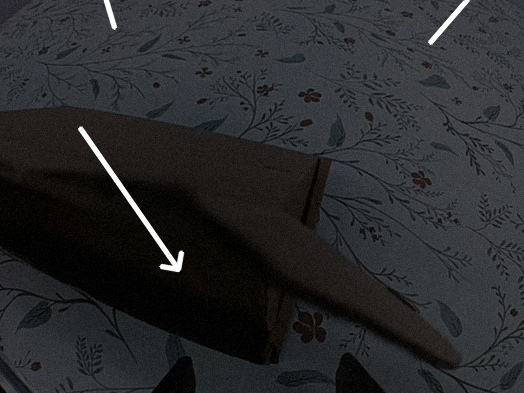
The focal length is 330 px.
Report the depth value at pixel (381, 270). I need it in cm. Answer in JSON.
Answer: {"result_cm": 17.5}
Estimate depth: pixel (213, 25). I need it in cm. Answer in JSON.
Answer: {"result_cm": 30.1}
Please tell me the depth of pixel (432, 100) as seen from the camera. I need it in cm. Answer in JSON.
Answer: {"result_cm": 24.1}
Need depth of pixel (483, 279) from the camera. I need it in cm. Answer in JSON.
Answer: {"result_cm": 16.8}
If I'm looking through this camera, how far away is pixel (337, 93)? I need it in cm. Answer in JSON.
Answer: {"result_cm": 24.5}
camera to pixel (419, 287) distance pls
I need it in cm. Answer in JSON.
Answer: {"result_cm": 16.9}
